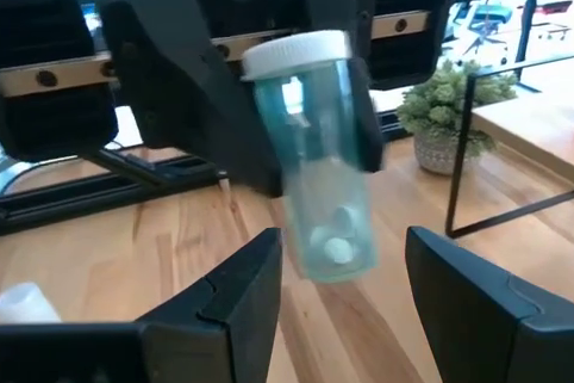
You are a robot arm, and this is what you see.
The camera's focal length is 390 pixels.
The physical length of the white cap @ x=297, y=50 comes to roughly 2.7 cm.
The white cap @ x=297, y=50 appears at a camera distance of 9.2 cm.
